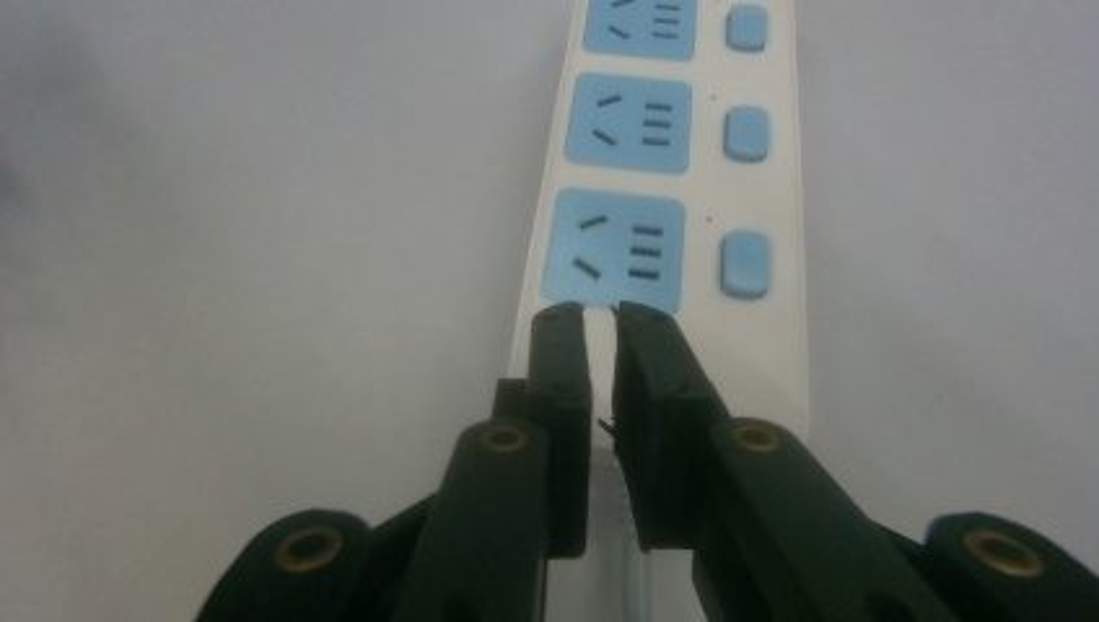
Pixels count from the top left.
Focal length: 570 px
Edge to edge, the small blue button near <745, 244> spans 12 millimetres.
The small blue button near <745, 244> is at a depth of 145 millimetres.
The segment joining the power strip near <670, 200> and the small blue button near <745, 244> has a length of 23 millimetres.
